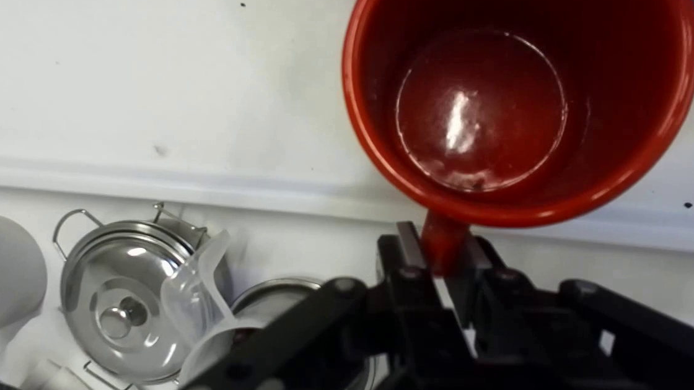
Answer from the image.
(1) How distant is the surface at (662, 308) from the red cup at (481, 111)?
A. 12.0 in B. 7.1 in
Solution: B
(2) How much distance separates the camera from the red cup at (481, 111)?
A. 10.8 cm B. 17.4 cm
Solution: B
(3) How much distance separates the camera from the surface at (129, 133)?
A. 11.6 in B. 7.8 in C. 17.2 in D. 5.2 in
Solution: A
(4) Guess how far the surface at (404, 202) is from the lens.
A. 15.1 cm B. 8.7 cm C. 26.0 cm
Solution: C
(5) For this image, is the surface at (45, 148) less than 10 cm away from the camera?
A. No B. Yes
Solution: A
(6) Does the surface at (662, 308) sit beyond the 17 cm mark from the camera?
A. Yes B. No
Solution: A
